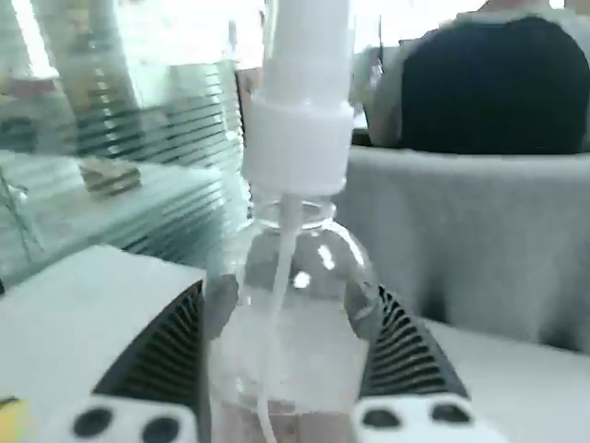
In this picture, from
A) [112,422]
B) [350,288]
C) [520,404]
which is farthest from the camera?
[520,404]

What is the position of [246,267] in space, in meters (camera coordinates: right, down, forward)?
(-0.014, 0.011, 0.100)

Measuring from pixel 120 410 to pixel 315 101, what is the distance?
7.0cm

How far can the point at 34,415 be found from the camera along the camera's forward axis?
38.4 centimetres

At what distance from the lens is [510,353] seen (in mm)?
421

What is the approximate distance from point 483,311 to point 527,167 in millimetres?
163

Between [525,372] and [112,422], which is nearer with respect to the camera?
[112,422]

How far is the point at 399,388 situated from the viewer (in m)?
0.086

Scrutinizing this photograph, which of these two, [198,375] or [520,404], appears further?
[520,404]

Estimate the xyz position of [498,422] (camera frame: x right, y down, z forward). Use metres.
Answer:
(0.164, 0.169, 0.352)

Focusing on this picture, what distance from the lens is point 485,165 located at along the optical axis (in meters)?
0.386

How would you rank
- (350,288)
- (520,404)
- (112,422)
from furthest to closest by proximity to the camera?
(520,404)
(350,288)
(112,422)

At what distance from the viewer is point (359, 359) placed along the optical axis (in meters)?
0.102

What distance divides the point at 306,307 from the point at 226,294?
2.0 cm

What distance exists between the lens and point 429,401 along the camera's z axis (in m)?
0.080

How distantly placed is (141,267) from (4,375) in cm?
22.0

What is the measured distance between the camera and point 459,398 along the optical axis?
3.19 inches

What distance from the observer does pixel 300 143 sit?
87 mm

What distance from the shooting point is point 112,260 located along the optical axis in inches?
25.20

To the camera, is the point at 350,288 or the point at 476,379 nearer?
the point at 350,288

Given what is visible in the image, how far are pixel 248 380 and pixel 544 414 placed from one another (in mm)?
362

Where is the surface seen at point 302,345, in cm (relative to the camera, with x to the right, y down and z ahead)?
(0.0, 2.9, 9.8)
